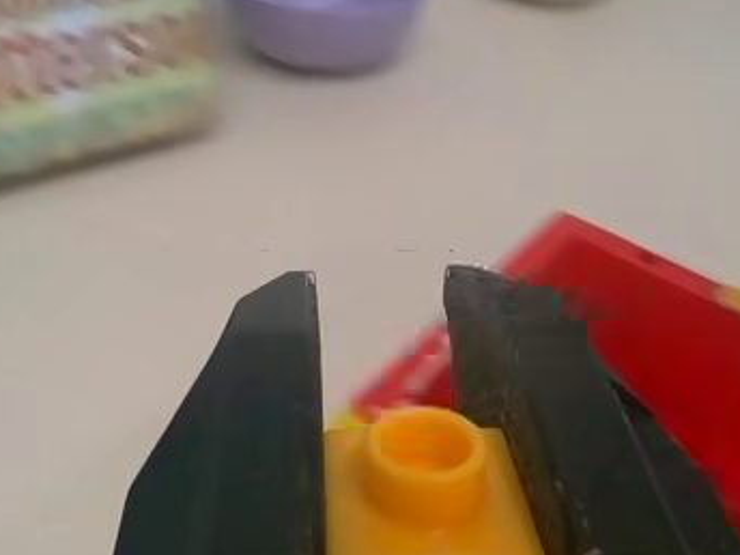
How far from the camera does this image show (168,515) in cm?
6.3

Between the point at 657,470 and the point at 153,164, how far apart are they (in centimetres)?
39.4

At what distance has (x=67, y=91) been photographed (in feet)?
1.302

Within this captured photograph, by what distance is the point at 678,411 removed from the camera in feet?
0.937

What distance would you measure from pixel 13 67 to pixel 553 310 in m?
0.364

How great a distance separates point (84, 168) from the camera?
0.422 m

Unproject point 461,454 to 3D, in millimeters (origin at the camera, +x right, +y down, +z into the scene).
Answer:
(7, 15, 72)

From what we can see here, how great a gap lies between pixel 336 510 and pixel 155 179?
0.374m

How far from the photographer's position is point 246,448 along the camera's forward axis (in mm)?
69

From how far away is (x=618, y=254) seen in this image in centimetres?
27.5

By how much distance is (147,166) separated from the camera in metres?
0.429

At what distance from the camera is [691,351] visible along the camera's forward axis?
27.4cm

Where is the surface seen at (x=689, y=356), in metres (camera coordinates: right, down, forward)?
(0.100, 0.024, 0.275)

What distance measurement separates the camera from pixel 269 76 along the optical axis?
0.512 meters

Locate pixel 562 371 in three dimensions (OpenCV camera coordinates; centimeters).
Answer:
(1.7, 0.8, 7.6)
